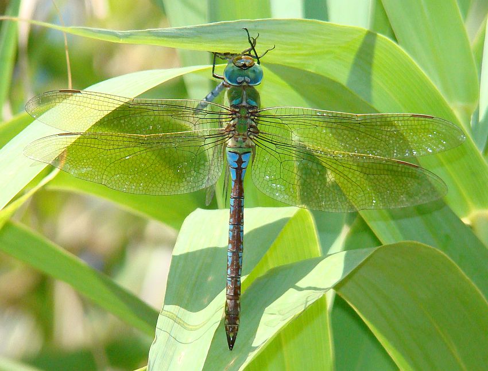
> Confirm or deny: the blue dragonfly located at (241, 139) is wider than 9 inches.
No
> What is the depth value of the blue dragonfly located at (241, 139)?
Approximately 178 millimetres
